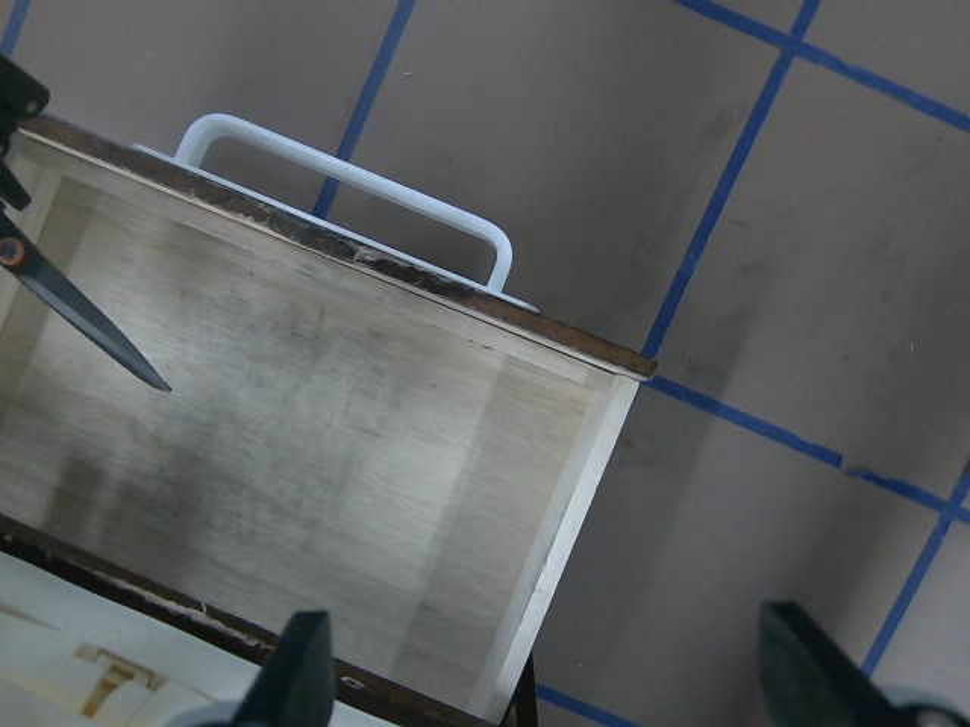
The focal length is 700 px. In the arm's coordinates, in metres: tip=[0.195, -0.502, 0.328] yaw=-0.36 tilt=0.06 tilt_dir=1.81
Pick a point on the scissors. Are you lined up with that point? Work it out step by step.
Scissors: pixel (25, 97)
Going straight down, the gripper lands at: (525, 454)
Gap right in the image ≈ -0.177 m
Gap up in the image ≈ 0.151 m
Image right, in the arm's axes = (cos(yaw), sin(yaw)) = (cos(-0.36), sin(-0.36)) = (0.936, -0.352)
Image up, in the arm's axes = (-sin(yaw), cos(yaw)) = (0.352, 0.936)
Move = gap right · image right + gap up · image up = -0.177 · (0.936, -0.352) + 0.151 · (0.352, 0.936) = (-0.113, 0.204) m
Goal = tip + move = (0.195, -0.502) + (-0.113, 0.204) = (0.082, -0.298) m
Distance to move = √((-0.113)² + 0.204²) = 0.233 m
Lined up (within 0.02 m)? 0.233 ≥ 0.02, so no
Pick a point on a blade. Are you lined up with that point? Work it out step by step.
Blade: pixel (41, 279)
Going straight down, the gripper lands at: (525, 454)
Gap right in the image ≈ -0.184 m
Gap up in the image ≈ 0.089 m
Image right, in the arm's axes = (cos(yaw), sin(yaw)) = (cos(-0.36), sin(-0.36)) = (0.936, -0.352)
Image up, in the arm's axes = (-sin(yaw), cos(yaw)) = (0.352, 0.936)
Move = gap right · image right + gap up · image up = -0.184 · (0.936, -0.352) + 0.089 · (0.352, 0.936) = (-0.141, 0.148) m
Goal = tip + move = (0.195, -0.502) + (-0.141, 0.148) = (0.054, -0.354) m
Distance to move = √((-0.141)² + 0.148²) = 0.204 m
Lined up (within 0.02 m)? 0.204 ≥ 0.02, so no
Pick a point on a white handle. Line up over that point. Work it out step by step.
White handle: pixel (209, 127)
Going straight down, the gripper lands at: (525, 454)
Gap right in the image ≈ -0.149 m
Gap up in the image ≈ 0.165 m
Image right, in the arm's axes = (cos(yaw), sin(yaw)) = (cos(-0.36), sin(-0.36)) = (0.936, -0.352)
Image up, in the arm's axes = (-sin(yaw), cos(yaw)) = (0.352, 0.936)
Move = gap right · image right + gap up · image up = -0.149 · (0.936, -0.352) + 0.165 · (0.352, 0.936) = (-0.081, 0.207) m
Goal = tip + move = (0.195, -0.502) + (-0.081, 0.207) = (0.114, -0.295) m
Distance to move = √((-0.081)² + 0.207²) = 0.222 m
Lined up already (within 0.02 m)? 0.222 ≥ 0.02, so no
